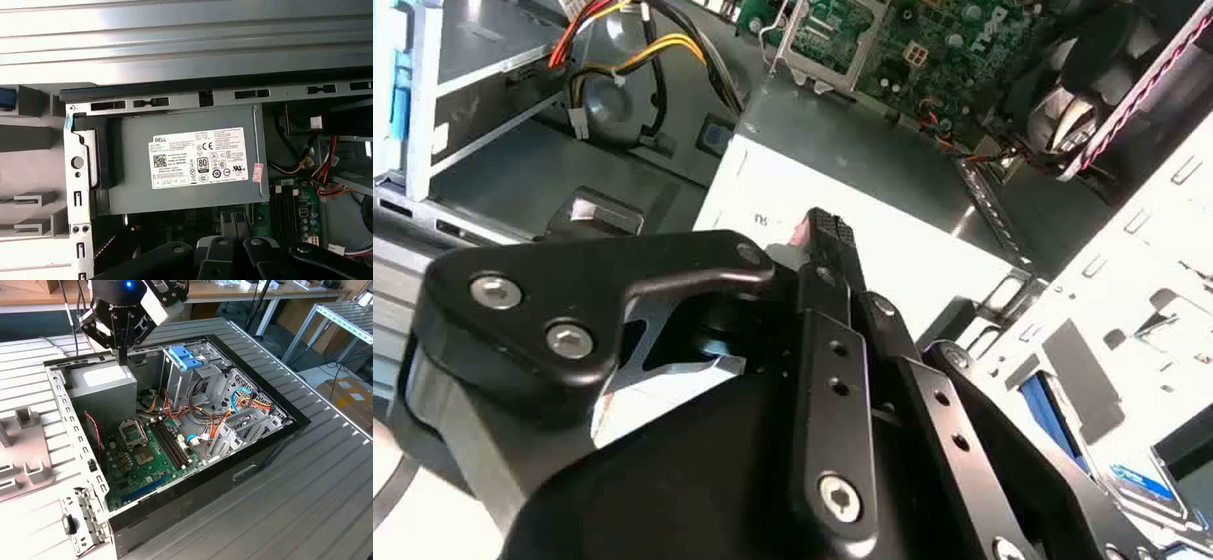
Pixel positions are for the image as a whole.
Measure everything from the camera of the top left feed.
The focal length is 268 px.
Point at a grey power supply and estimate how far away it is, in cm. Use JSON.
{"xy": [189, 157], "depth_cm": 21.4}
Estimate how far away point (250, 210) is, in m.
0.346
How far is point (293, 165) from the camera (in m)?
0.356
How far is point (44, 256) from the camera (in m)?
0.365
